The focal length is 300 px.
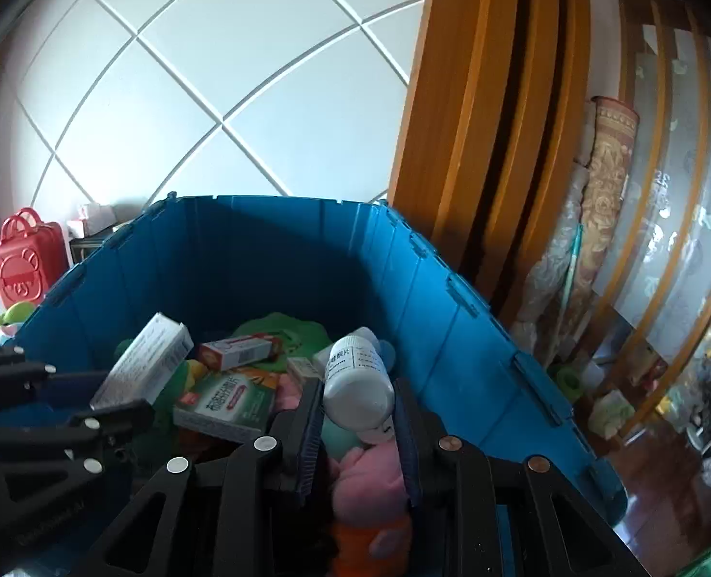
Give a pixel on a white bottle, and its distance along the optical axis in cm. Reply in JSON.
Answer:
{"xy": [357, 385], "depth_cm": 10.5}

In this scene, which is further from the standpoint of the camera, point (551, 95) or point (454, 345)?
point (551, 95)

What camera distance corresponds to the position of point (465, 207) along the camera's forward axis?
662 millimetres

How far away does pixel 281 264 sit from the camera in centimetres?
56.4

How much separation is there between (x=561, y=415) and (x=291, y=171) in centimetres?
73.4

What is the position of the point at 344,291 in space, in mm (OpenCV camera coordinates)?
(-23, 7, 616)

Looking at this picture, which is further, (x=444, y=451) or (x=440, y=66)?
(x=440, y=66)

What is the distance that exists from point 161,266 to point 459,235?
2.109 feet

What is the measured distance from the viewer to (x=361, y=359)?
4.56 inches

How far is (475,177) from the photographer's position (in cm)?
62.3

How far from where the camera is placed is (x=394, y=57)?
0.580m

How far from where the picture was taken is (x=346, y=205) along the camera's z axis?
54.3 cm

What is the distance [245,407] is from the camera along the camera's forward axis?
256mm

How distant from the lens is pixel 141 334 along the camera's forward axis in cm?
13.8

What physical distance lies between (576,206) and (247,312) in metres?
0.983

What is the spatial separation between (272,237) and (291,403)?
330 mm

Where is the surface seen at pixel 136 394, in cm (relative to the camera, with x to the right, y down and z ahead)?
(-11.4, 5.2, 11.5)

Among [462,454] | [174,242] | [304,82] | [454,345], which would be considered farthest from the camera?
[304,82]
